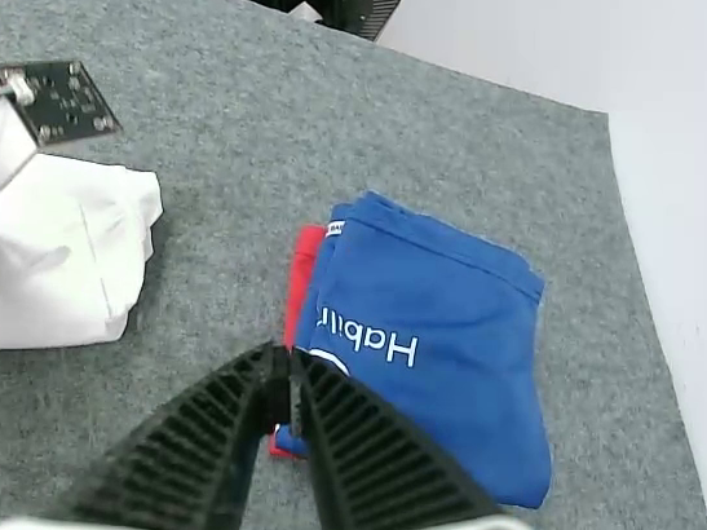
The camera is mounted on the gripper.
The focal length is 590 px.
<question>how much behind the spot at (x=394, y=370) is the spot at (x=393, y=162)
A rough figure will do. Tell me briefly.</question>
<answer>Approximately 6 inches.</answer>
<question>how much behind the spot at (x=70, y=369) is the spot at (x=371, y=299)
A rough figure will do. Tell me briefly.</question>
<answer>Approximately 2 inches.</answer>
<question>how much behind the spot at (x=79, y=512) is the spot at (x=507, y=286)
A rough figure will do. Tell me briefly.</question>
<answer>Approximately 14 inches.</answer>
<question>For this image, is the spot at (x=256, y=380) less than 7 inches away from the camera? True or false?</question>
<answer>true</answer>
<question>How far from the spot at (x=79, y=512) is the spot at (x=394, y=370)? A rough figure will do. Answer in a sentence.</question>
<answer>It's about 12 inches.</answer>
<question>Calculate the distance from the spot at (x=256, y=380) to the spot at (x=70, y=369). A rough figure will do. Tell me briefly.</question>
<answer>About 10 inches, straight-line.</answer>
